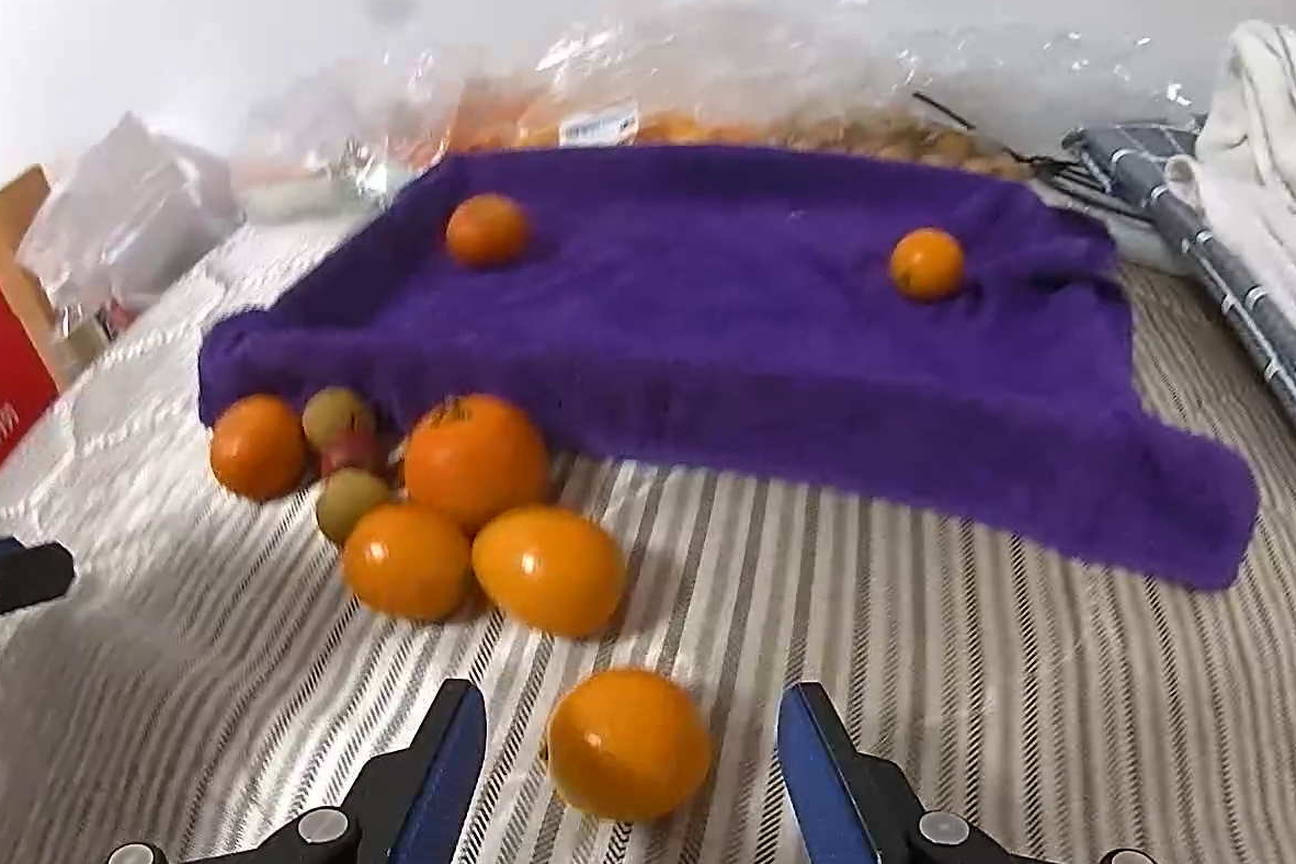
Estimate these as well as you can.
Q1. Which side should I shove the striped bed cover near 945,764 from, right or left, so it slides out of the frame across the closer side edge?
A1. Left.

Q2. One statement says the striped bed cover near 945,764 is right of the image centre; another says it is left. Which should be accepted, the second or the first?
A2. The first.

